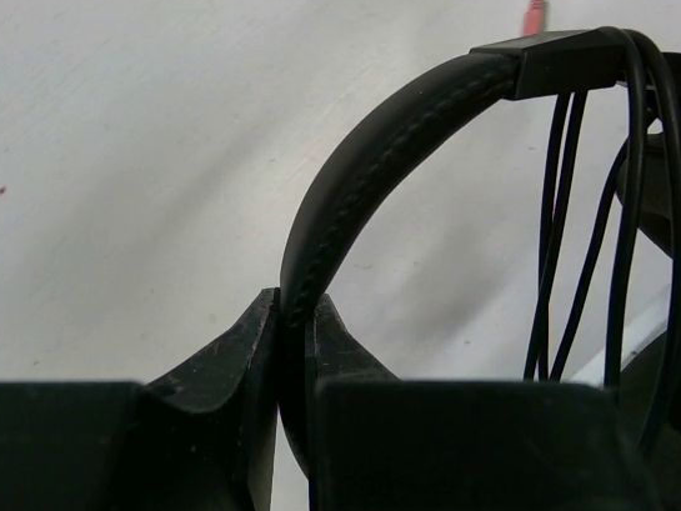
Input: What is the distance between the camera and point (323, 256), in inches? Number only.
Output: 4.3
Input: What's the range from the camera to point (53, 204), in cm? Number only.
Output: 32.2
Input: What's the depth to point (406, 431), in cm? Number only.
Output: 3.3
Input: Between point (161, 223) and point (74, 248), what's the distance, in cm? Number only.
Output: 6.2
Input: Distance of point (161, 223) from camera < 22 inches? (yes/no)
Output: yes
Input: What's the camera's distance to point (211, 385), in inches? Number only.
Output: 3.0
